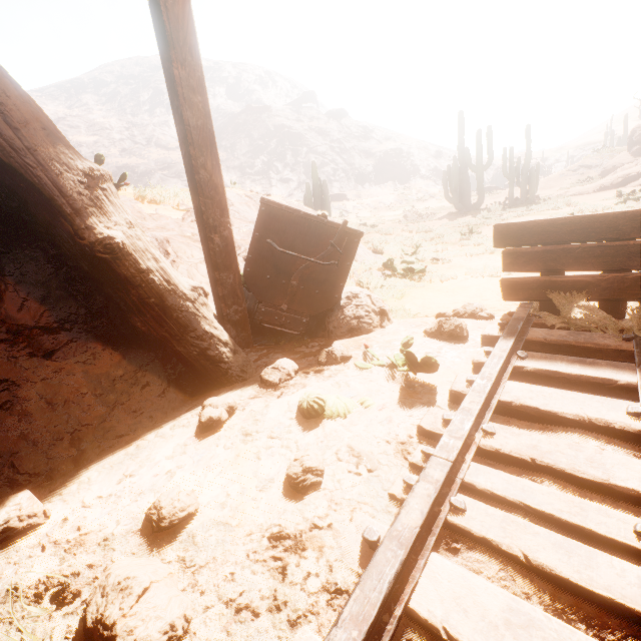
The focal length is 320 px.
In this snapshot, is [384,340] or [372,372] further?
[384,340]

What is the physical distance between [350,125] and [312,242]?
64068mm

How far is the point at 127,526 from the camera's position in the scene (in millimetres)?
1369

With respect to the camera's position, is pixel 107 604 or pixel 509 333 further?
pixel 509 333

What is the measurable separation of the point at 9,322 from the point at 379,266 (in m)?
5.84

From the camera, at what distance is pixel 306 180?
1843 inches

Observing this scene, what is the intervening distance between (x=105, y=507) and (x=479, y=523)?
1.58m

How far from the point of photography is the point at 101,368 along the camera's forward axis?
1.98 m

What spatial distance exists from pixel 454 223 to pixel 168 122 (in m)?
71.1

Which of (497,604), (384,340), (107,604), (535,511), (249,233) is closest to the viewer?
(497,604)

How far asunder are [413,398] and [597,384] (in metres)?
1.00

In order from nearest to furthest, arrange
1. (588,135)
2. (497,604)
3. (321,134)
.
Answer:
(497,604) → (321,134) → (588,135)

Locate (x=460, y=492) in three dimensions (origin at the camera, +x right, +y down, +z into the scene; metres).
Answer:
(0.59, 0.72, 1.35)

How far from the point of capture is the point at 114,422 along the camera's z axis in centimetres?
191

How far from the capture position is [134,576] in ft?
3.42

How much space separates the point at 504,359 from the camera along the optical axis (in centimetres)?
197

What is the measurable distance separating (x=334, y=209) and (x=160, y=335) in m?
30.6

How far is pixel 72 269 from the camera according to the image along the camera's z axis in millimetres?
2016

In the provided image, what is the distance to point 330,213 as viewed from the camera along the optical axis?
19078 mm

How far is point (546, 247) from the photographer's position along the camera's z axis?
243 cm

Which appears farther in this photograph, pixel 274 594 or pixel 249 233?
pixel 249 233

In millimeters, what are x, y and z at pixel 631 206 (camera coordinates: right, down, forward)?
(9514, -3478, 9805)

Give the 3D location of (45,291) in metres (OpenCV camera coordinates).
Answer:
(-1.61, -0.17, 1.88)
